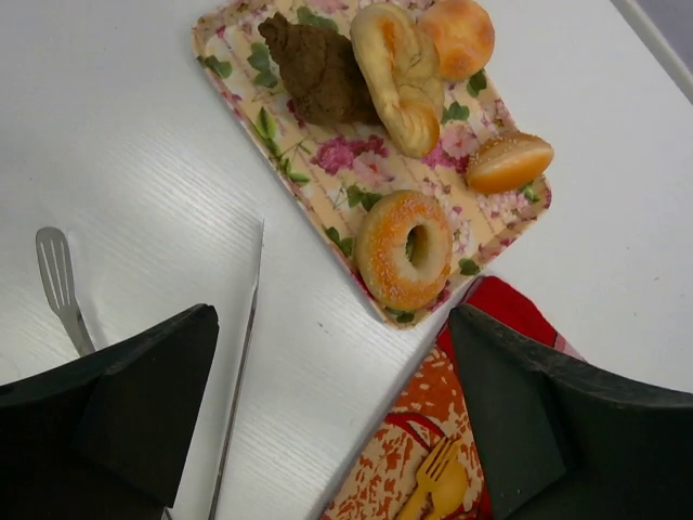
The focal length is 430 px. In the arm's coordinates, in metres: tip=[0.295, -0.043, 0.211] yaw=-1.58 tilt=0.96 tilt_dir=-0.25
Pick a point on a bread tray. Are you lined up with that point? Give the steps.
Bread tray: pixel (325, 173)
Where the gripper would land, going straight down: (262, 293)
Gap right in the picture ≈ 0.051 m
Gap up in the picture ≈ 0.098 m
Picture right, in the arm's axes = (cos(yaw), sin(yaw)) = (cos(-1.58), sin(-1.58)) = (-0.009, -1.000)
Picture up, in the arm's axes = (-sin(yaw), cos(yaw)) = (1.000, -0.009)
Move = gap right × picture right + gap up × picture up = 0.051 × (-0.009, -1.000) + 0.098 × (1.000, -0.009) = (0.098, -0.052) m
New position = tip + move = (0.295, -0.043) + (0.098, -0.052) = (0.393, -0.095) m
Distance to move = √(0.098² + (-0.052)²) = 0.111 m
Lined up (within 0.02 m)? 0.111 ≥ 0.02, so no
